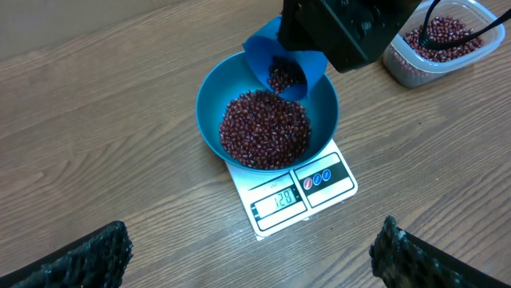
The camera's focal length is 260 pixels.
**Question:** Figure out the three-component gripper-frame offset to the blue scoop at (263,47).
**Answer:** right 0.8 cm, then up 4.4 cm, then forward 21.7 cm

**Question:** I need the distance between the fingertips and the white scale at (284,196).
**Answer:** 25.4 cm

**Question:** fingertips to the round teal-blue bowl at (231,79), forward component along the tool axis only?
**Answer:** 28.6 cm

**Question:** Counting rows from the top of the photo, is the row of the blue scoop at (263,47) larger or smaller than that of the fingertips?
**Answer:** smaller

